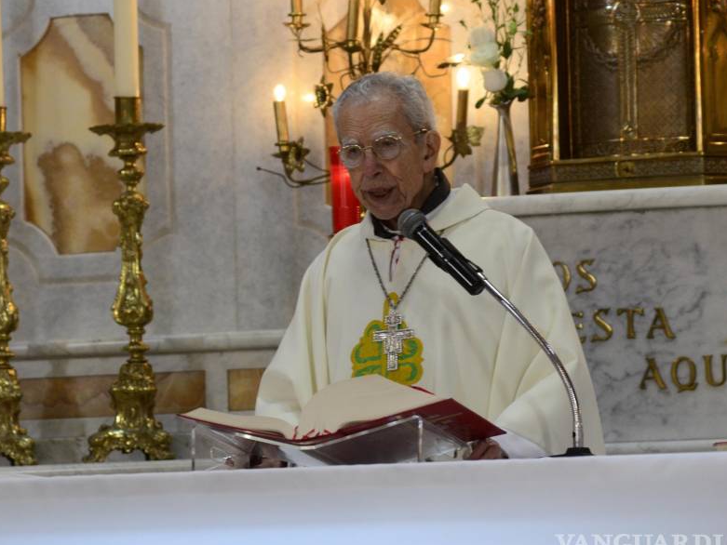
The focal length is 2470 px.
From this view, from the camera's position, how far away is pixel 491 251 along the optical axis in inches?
233

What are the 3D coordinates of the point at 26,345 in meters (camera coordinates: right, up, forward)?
(-1.29, -0.28, 9.41)

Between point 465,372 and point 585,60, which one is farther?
point 585,60

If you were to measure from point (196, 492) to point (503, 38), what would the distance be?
6.55 m

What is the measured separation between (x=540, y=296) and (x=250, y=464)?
1.52 meters

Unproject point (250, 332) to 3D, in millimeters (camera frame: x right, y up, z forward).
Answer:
(-420, -224, 9205)

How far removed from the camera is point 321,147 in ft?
32.0

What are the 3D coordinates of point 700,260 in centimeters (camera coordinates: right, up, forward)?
(102, 4, 747)

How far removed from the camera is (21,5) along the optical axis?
1003 centimetres

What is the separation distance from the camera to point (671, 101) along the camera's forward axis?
8.47m

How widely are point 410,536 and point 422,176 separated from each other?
123 inches

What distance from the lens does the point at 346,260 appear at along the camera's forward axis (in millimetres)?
6357

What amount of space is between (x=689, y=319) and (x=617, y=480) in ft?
15.4

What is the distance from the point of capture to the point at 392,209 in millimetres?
5901

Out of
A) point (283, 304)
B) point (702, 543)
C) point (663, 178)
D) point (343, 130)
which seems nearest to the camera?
point (702, 543)

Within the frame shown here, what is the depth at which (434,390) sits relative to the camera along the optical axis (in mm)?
5894

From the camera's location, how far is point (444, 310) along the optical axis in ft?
19.7

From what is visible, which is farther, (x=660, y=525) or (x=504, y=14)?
(x=504, y=14)

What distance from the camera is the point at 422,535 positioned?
2899 millimetres

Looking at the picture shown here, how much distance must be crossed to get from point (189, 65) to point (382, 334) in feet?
13.4

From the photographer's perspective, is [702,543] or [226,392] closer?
[702,543]

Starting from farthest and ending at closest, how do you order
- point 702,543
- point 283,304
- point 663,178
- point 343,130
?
point 283,304
point 663,178
point 343,130
point 702,543

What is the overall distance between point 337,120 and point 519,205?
5.72 feet
